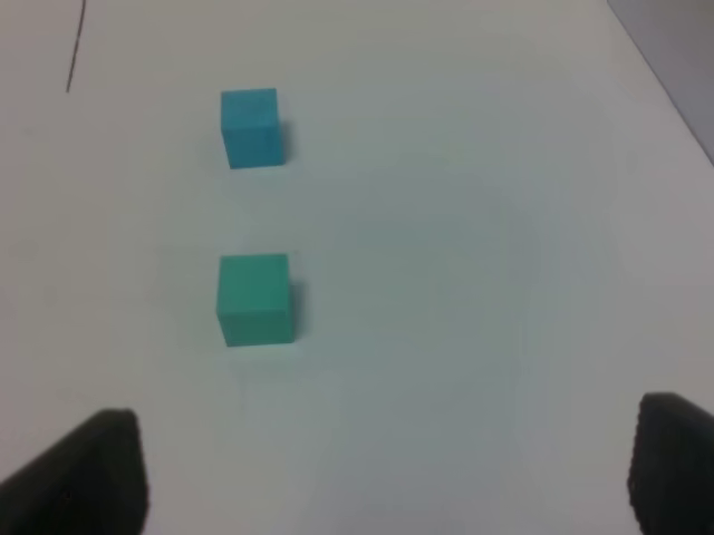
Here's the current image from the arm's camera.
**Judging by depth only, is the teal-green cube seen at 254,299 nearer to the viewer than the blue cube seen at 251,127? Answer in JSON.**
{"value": true}

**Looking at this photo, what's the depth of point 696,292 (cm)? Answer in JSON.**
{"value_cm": 44.5}

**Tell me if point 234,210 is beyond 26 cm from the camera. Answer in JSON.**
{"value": true}

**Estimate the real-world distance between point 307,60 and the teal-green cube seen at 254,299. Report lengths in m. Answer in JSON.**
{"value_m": 0.292}

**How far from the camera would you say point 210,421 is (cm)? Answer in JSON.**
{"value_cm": 38.1}

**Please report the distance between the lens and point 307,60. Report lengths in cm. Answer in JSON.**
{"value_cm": 59.7}

